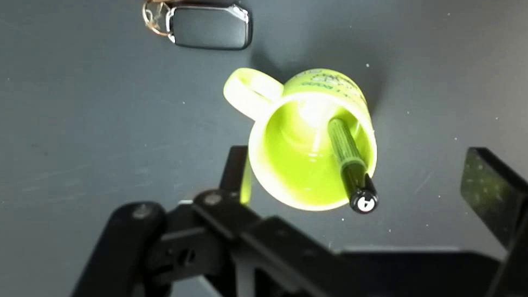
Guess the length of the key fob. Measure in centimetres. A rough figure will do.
7 centimetres
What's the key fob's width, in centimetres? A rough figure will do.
4 centimetres
